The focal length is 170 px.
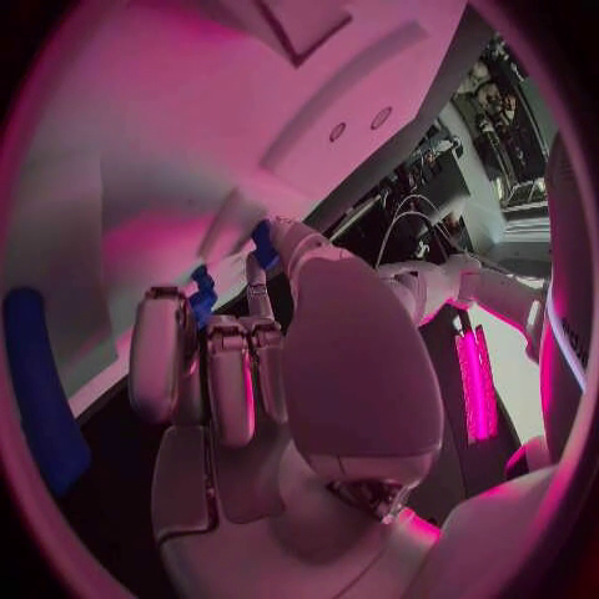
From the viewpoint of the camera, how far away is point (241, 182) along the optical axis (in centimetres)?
7.8

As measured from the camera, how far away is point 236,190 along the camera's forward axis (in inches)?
3.12

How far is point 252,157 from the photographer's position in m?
0.07

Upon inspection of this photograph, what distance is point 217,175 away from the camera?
62 mm

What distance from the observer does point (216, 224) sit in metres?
0.09

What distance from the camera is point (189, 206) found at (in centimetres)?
6.3

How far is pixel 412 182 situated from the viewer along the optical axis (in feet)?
1.60

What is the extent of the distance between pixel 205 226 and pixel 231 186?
0.03 metres

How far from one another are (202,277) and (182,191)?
73 mm

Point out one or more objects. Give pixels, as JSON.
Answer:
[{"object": "long blue bar", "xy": [39, 388]}]

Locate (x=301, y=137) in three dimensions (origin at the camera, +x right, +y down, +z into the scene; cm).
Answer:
(0.3, -6.4, 6.9)

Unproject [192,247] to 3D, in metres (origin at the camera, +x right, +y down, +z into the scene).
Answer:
(-0.063, -0.025, 0.091)

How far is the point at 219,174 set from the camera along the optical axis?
6.2 cm
